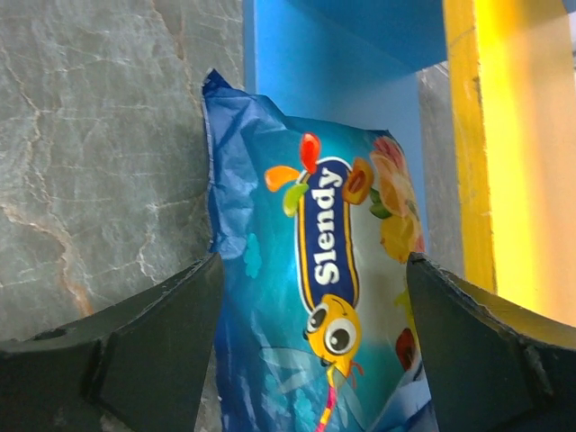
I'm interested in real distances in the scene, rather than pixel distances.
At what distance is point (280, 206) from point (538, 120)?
13.9cm

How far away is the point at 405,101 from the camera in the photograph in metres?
0.36

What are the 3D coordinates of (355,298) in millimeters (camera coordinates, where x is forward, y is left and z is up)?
(193, -34, -41)

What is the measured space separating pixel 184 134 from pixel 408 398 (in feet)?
0.78

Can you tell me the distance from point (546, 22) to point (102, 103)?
0.26 metres

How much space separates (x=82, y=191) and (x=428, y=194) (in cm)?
31.7

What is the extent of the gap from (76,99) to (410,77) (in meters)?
0.30

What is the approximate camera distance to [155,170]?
0.20 meters

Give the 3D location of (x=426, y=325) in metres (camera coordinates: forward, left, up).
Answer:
(0.120, -0.044, -0.035)

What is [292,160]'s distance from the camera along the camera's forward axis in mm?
184

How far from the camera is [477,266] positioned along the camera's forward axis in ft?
0.45

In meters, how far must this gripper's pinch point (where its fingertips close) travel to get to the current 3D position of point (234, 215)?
0.04

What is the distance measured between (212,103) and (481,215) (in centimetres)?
11.9

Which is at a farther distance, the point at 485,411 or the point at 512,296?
the point at 512,296

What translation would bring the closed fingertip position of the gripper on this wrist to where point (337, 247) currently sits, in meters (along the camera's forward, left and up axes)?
(0.041, -0.014, 0.002)

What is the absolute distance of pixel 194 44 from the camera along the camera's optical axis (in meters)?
0.22

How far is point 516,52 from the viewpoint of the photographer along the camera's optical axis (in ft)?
0.56

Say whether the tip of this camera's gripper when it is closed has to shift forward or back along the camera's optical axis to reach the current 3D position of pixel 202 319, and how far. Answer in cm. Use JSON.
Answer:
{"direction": "back", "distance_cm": 2.7}

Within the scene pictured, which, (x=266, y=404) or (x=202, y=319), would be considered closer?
(x=202, y=319)

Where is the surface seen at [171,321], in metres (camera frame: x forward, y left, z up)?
(0.098, 0.028, -0.026)

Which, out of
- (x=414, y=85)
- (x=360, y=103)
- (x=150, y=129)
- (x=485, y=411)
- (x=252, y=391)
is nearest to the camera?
(x=485, y=411)

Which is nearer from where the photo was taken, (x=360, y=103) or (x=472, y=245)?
(x=472, y=245)

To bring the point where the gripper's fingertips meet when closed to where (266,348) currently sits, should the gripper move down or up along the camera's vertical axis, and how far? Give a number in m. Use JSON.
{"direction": "down", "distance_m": 0.041}

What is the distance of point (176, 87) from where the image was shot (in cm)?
21.3

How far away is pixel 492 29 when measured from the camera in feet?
0.50

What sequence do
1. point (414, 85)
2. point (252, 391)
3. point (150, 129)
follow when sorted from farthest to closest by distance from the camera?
point (414, 85) > point (150, 129) > point (252, 391)

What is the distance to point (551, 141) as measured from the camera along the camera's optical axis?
0.672 feet
